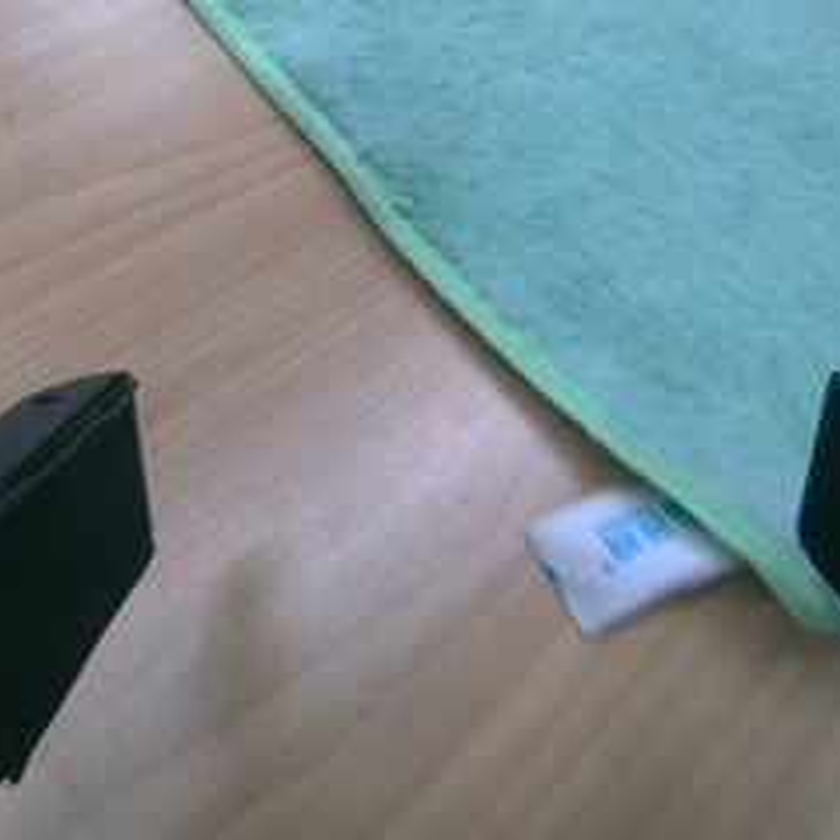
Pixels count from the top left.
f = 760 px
Please tell me the depth of the green terry cloth at (729,201) as seen from the camera.
=> 6.4 inches
I'm about to grab the small white tag at (624,551). How wide is it?
=> 1.1 inches
